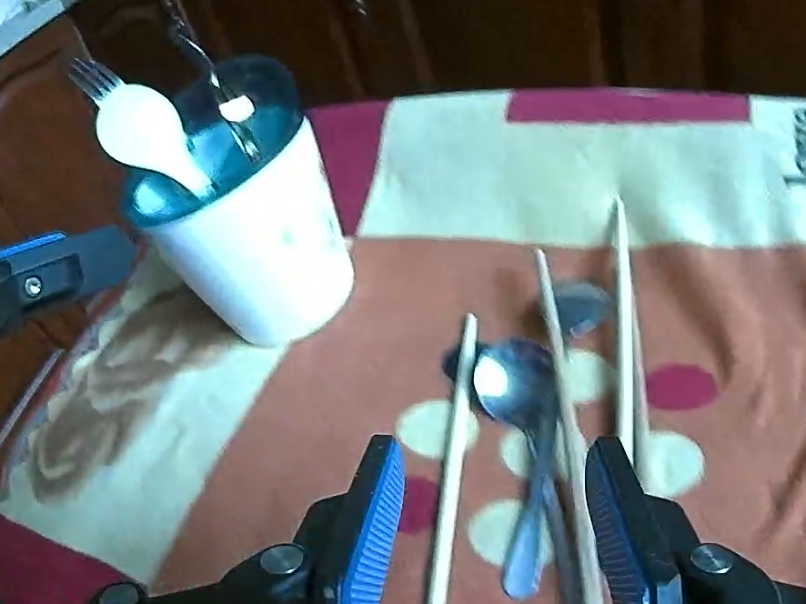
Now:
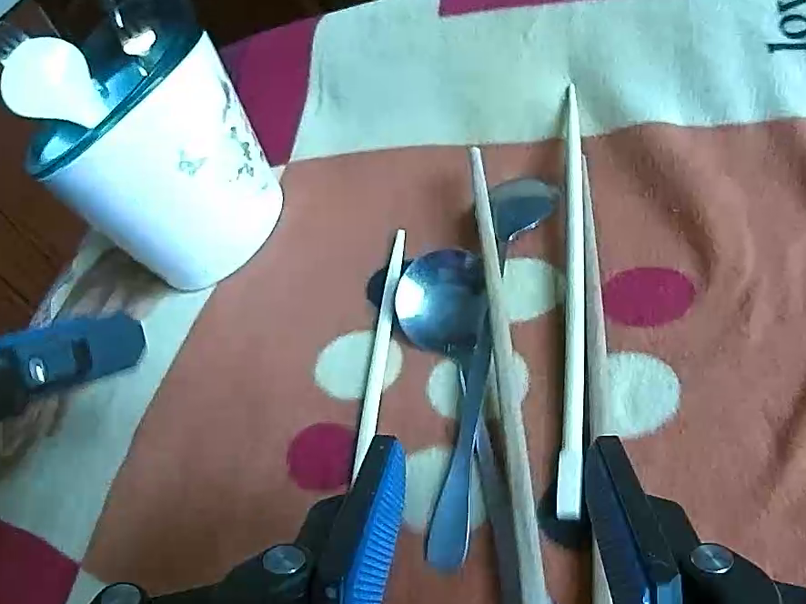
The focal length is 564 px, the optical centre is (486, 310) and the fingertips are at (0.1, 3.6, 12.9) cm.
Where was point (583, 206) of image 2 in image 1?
[630, 310]
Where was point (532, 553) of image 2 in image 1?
[593, 583]
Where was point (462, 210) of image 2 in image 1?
[526, 305]
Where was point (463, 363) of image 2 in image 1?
[533, 433]
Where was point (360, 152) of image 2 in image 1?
[428, 237]
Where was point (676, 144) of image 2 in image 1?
[705, 261]
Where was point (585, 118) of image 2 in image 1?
[631, 231]
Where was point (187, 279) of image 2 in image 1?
[262, 335]
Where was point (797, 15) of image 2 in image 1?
out of view
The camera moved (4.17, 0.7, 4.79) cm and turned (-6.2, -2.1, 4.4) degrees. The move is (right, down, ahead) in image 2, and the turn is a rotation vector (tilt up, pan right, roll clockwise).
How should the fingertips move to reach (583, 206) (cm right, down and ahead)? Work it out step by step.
Match in image 1: (630, 310)
Lens distortion: small
With the camera's turn undone = (630, 310) rotated by (6.2, 2.1, -4.4) degrees = (651, 236)
Shift in x = 651 - 583 = 68 px
Pixels from centre = 651 - 486 = 165 px
Depth = (focal length * move right - pixels from centre * move ahead) / shift = (564 * 4.17 - 165 * 4.79) / 68 = (2351.88 - 790.35) / 68 = 1561.53 / 68 = 23.0 cm
Right of the camera = (x - centre x) * depth / focal length = (583 - 486) * 23.0 / 564 = 4.0 cm
Down from the camera = (y - centre y) * depth / focal length = (206 - 310) * 23.0 / 564 = -4.2 cm
From the fingertips = (right, down, depth) - fingertips = (4.0, -4.2, 23.0) - (0.1, 3.6, 12.9) = (3.9, -7.8, 10.1) cm
Between the fingers? no
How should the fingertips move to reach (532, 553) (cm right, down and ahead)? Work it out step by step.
Match in image 1: (593, 583)
Lens distortion: too large to triangulate
Depth: about 15.4 cm
Right of the camera: about 1.4 cm
Down from the camera: about 7.1 cm
From the fingertips = (right, down, depth) - fingertips = (1.4, 7.1, 15.4) - (0.1, 3.6, 12.9) = (1.3, 3.5, 2.5) cm
Between the fingers? no
